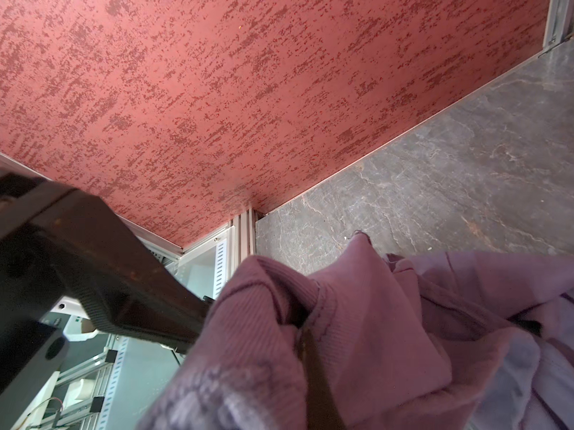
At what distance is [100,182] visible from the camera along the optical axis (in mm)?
542

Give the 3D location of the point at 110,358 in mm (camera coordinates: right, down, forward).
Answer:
(-492, 373, 679)

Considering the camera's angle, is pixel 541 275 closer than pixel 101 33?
Yes

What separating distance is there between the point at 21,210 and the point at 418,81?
605 mm

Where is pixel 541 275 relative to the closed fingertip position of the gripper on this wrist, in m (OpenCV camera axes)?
(0.306, 0.019, 0.195)

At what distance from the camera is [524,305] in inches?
11.28

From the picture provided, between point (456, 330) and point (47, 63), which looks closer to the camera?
point (456, 330)

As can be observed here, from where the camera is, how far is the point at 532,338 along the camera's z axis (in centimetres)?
26.2

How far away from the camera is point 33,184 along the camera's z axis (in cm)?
9.1

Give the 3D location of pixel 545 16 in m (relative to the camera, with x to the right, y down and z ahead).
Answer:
(0.480, -0.343, 0.441)

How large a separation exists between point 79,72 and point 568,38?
2.783 ft

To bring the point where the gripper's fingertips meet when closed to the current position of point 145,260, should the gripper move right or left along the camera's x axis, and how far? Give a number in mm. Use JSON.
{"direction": "left", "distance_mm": 55}

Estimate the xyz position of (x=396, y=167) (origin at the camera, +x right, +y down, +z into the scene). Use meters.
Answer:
(0.222, -0.090, 0.489)

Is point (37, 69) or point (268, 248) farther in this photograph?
point (268, 248)

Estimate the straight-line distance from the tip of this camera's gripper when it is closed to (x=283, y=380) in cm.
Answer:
3.3

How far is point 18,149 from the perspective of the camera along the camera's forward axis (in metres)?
0.46

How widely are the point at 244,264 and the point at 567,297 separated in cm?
39.3

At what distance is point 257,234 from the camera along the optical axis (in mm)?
632

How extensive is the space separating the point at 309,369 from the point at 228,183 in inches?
22.28

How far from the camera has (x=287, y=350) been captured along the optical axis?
0.241 ft

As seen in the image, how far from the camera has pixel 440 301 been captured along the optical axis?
1.052 feet

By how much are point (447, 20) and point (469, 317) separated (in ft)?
1.51

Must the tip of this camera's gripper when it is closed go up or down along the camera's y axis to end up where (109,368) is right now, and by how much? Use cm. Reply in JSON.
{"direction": "down", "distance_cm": 34.7}

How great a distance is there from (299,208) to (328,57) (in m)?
0.30

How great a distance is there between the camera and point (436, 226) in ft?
1.29

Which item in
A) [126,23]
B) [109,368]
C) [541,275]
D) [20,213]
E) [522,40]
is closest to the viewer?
[20,213]

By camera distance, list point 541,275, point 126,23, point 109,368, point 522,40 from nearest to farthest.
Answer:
point 541,275 < point 126,23 < point 522,40 < point 109,368
